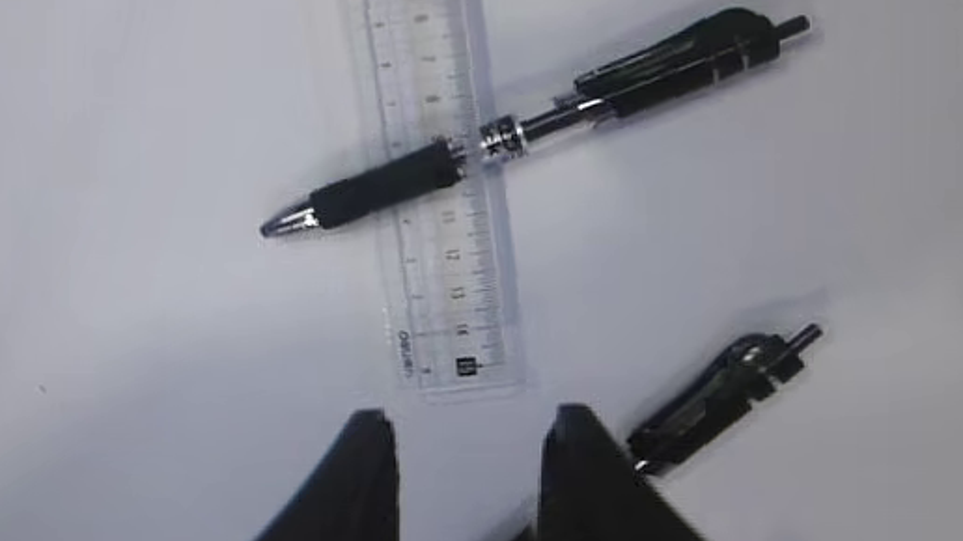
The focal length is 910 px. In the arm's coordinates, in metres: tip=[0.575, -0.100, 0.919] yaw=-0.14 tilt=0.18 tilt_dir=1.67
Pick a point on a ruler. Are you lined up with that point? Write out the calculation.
Ruler: at (415, 15)
Going straight down, the gripper lands at: (473, 221)
Error right in the picture ≈ -0.015 m
Error up in the picture ≈ 0.053 m
Picture right, in the arm's axes = (cos(yaw), sin(yaw)) = (cos(-0.14), sin(-0.14)) = (0.990, -0.140)
Picture up, in the arm's axes = (-sin(yaw), cos(yaw)) = (0.140, 0.990)
Move = error right × picture right + error up × picture up = -0.015 × (0.990, -0.140) + 0.053 × (0.140, 0.990) = (-0.007, 0.055) m
Target = tip + move = (0.575, -0.100) + (-0.007, 0.055) = (0.568, -0.045) m
Distance to move = √((-0.007)² + 0.055²) = 0.055 m
Lined up (within 0.02 m)? 0.055 ≥ 0.02, so no
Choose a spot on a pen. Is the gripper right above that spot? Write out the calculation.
Pen: at (758, 362)
Going straight down, the gripper lands at: (473, 221)
Error right in the picture ≈ 0.074 m
Error up in the picture ≈ -0.034 m
Picture right, in the arm's axes = (cos(yaw), sin(yaw)) = (cos(-0.14), sin(-0.14)) = (0.990, -0.140)
Picture up, in the arm's axes = (-sin(yaw), cos(yaw)) = (0.140, 0.990)
Move = error right × picture right + error up × picture up = 0.074 × (0.990, -0.140) + (-0.034) × (0.140, 0.990) = (0.068, -0.044) m
Target = tip + move = (0.575, -0.100) + (0.068, -0.044) = (0.643, -0.144) m
Distance to move = √(0.068² + (-0.044)²) = 0.081 m
Lined up (within 0.02 m)? 0.081 ≥ 0.02, so no
